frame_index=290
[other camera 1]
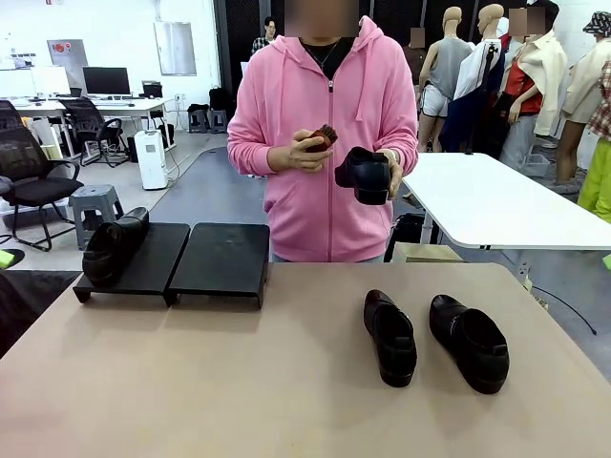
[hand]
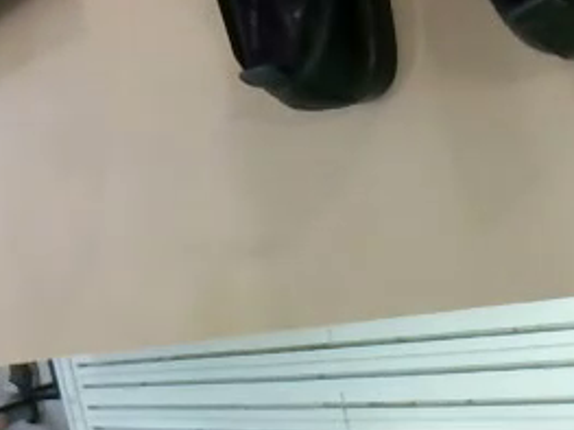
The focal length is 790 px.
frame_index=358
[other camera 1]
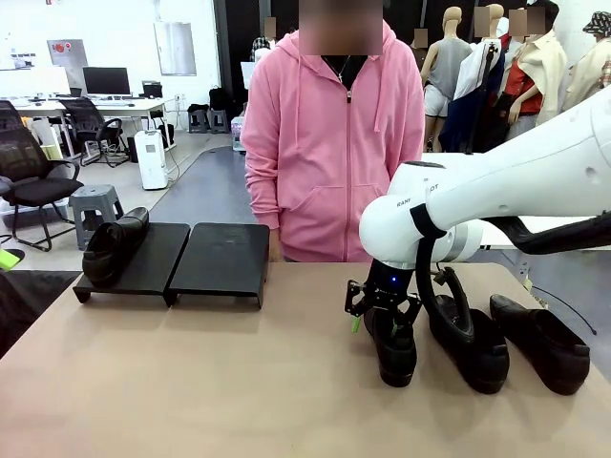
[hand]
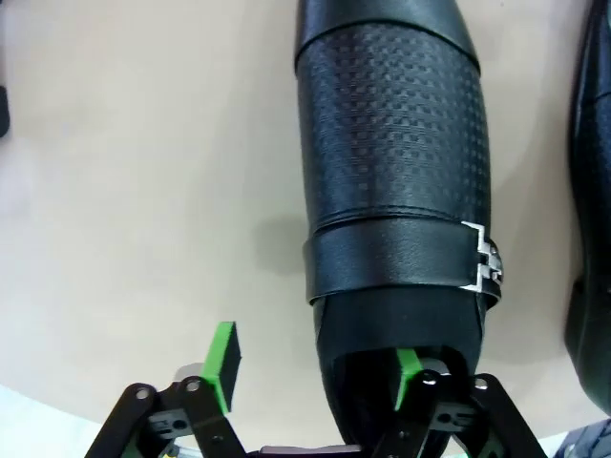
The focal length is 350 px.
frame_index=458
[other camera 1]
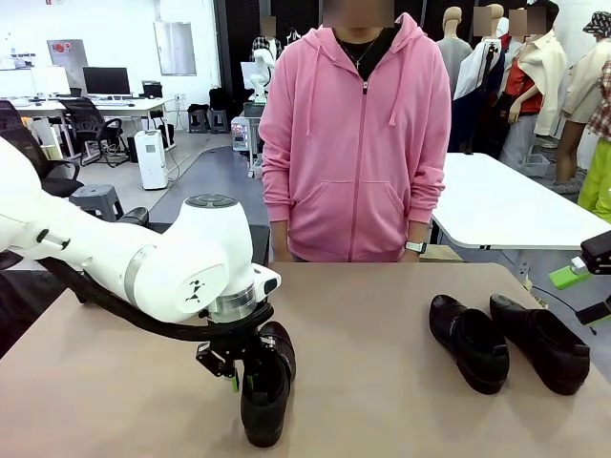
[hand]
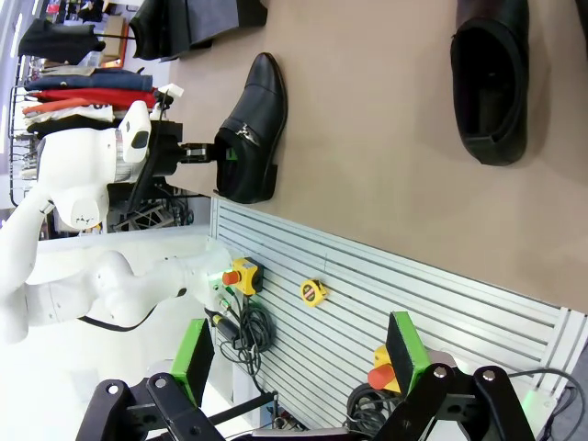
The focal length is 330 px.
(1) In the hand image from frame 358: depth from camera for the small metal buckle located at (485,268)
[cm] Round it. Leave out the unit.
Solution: 11
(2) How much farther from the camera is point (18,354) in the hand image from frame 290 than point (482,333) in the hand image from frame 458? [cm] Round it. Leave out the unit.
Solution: 42
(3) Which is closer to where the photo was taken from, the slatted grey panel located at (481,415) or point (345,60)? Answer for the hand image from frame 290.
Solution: point (345,60)
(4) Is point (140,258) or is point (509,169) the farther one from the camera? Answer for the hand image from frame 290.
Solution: point (140,258)
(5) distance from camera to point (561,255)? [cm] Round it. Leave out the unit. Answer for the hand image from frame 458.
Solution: 27
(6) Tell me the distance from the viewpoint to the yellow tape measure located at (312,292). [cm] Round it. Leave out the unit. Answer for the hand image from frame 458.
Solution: 73
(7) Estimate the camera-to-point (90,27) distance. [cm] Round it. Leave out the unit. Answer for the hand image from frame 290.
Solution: 71
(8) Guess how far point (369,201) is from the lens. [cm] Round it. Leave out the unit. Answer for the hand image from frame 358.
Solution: 11
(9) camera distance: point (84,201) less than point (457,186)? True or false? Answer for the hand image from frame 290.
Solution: false
